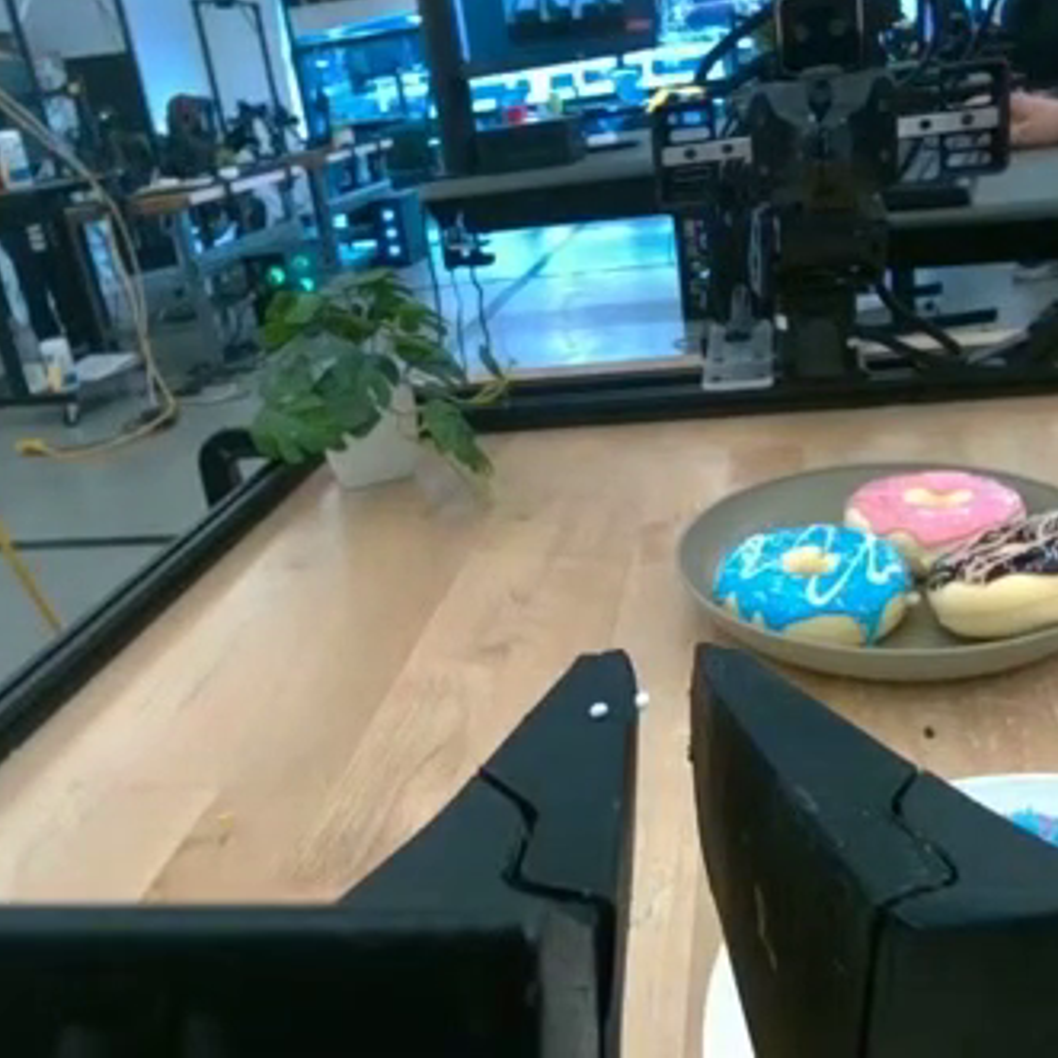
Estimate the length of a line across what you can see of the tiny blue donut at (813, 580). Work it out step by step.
Physical size ≈ 7.7 cm
Edge pixels: (725, 564), (907, 600)
Size in the image = √((907 - 725)² + (600 - 564)²) = 186 px
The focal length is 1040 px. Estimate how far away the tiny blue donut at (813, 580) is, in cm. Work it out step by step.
Distance = focal length × physical size / size in the image = 1040 × 7.7 / 186 = 43.1 cm
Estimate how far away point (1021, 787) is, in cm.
31.4
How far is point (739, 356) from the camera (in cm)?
78.7
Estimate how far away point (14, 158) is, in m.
3.83
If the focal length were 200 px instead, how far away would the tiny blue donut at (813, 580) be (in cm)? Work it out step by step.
Distance = focal length × physical size / size in the image = 200 × 7.7 / 186 = 8.3 cm
